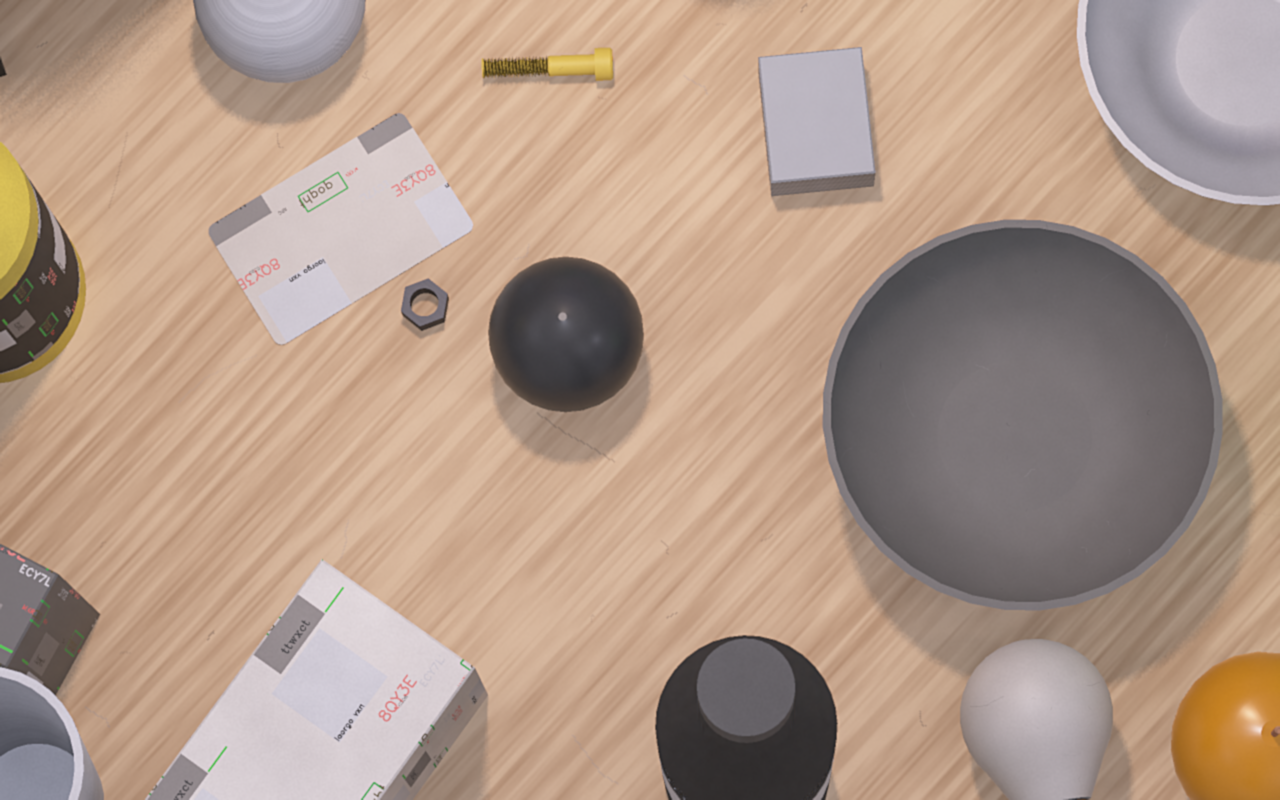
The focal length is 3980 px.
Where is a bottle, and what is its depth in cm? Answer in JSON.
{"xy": [746, 724], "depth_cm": 121.5}
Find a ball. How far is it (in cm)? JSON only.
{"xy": [566, 334], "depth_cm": 142.1}
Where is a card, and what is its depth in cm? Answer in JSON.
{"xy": [340, 228], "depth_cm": 148.8}
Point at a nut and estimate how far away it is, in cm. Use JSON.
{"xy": [417, 291], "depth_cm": 147.7}
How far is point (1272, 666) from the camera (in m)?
1.395
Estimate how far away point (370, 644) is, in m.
1.382
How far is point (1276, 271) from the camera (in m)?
1.476
